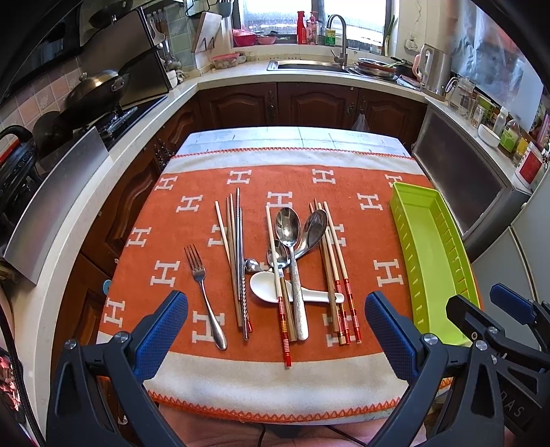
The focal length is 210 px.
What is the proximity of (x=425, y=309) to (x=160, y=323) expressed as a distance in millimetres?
284

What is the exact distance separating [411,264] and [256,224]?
25.7cm

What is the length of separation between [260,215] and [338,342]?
23.6 centimetres

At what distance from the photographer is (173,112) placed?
0.561 m

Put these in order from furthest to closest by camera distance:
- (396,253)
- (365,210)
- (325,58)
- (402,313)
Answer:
(325,58)
(365,210)
(396,253)
(402,313)

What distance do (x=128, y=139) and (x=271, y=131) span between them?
396 millimetres

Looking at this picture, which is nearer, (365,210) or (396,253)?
(396,253)

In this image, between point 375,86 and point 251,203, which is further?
point 375,86

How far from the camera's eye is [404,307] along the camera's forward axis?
0.250 m

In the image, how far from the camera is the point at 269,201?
37.9 cm

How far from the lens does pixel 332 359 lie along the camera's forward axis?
0.219m

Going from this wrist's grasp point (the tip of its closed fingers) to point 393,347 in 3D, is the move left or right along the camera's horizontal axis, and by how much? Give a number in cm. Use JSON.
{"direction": "right", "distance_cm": 5.3}

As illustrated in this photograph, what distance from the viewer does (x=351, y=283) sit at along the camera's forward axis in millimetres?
281

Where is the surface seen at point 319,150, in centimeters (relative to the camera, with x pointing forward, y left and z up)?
(47.6, -11.1, 20.0)

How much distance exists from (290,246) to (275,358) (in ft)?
0.527

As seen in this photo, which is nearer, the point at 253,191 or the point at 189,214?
the point at 189,214

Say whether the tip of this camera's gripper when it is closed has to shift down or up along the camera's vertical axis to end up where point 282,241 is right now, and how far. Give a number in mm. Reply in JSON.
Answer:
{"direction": "up", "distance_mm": 23}

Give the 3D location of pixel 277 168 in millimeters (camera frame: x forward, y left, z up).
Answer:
(437, -7, 139)

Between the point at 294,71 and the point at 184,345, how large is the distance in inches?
38.90

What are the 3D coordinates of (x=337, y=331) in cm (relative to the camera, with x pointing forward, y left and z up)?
(23.6, -7.9, -12.2)

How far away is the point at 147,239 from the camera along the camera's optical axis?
1.106 feet

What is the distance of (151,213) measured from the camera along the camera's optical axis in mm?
373

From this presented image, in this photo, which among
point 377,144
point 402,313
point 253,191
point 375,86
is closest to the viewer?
point 402,313

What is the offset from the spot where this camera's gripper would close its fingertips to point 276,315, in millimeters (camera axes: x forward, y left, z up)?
(129, -4, -71)

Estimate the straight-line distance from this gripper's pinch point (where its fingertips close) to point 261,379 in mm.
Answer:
161

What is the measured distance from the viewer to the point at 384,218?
348 mm

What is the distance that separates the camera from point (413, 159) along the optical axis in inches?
18.64
